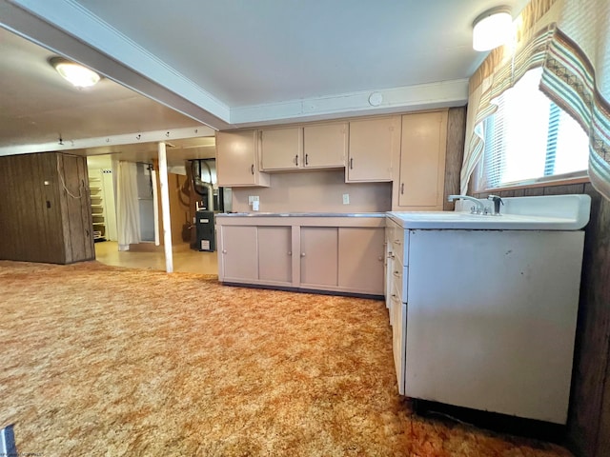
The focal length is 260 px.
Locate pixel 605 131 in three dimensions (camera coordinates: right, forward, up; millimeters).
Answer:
(883, 754, 284)

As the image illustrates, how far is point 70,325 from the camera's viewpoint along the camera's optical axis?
218 centimetres

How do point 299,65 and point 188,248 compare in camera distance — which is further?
point 188,248

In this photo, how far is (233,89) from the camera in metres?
2.54

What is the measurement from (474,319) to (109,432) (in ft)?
5.38

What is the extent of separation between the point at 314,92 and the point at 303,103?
18cm

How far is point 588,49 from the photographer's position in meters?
0.83

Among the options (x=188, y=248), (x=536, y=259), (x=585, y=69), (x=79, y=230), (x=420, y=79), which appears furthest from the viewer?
(x=188, y=248)

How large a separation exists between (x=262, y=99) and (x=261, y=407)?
277 cm

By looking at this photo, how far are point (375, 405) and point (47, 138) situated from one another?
6013mm

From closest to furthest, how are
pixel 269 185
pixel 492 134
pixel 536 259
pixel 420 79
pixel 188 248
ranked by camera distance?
pixel 536 259, pixel 492 134, pixel 420 79, pixel 269 185, pixel 188 248

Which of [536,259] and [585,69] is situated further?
[536,259]

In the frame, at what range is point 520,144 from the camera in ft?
5.13

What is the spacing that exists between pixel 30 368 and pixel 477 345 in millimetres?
2493

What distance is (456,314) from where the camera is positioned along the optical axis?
3.61 ft

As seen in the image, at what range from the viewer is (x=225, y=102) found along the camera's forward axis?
286cm

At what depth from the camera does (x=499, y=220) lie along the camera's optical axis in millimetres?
1092

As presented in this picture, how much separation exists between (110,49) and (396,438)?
8.88 feet

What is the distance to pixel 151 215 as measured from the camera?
659 cm

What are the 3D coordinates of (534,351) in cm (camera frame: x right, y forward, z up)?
(93, 104, -50)

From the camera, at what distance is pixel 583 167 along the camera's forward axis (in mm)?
1056

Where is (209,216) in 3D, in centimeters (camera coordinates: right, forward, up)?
(-215, 577, 27)

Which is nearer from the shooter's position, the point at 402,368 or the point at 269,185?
the point at 402,368
